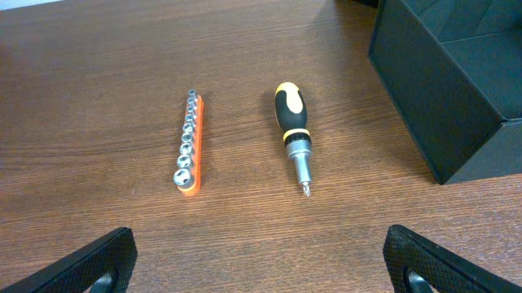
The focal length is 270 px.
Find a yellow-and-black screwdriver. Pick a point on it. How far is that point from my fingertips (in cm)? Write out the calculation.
Where the fingertips would meet: pixel (258, 240), depth ~ 9.5 cm
Yellow-and-black screwdriver: pixel (290, 108), depth ~ 24.8 cm
Ahead = object depth - fingertip depth = 24.8 - 9.5 = 15.3 cm
Right of the fingertips ~ 2.8 cm
Down from the fingertips ~ -7.0 cm
Distance = sqrt(ahead**2 + right**2 + down**2) = sqrt(15.3**2 + 2.8**2 + (-7.0)**2) = 17.1 cm
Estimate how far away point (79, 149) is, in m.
0.289
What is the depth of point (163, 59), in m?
0.367
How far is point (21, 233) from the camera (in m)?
0.238
